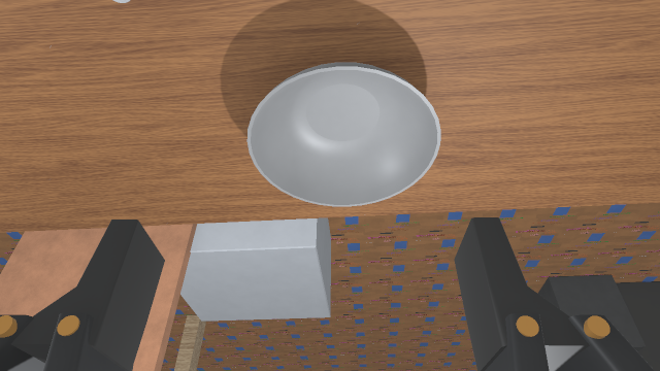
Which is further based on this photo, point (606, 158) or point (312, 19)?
point (606, 158)

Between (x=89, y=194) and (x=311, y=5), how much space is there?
14.39 inches

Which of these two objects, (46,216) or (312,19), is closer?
(312,19)

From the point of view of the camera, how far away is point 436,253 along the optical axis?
2113 mm

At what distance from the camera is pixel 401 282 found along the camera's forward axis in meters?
2.360

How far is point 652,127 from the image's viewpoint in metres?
0.423

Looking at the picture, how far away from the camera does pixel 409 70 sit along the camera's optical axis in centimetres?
37.4

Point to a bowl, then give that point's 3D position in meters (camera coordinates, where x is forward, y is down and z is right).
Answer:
[343,135], at (0.429, -0.051, 0.014)

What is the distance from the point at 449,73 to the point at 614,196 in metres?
0.294

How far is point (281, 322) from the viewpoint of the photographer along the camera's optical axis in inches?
109.89

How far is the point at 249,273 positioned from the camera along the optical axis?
57.65 inches

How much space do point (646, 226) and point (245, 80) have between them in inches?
86.17

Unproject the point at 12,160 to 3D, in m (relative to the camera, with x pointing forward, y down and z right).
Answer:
(0.465, -0.028, -0.352)

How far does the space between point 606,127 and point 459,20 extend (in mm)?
209

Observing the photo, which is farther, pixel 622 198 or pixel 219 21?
pixel 622 198

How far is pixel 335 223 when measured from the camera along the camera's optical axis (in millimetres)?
1919

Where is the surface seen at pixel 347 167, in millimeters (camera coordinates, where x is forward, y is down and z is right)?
(446, -19, 18)

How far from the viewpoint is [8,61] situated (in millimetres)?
369
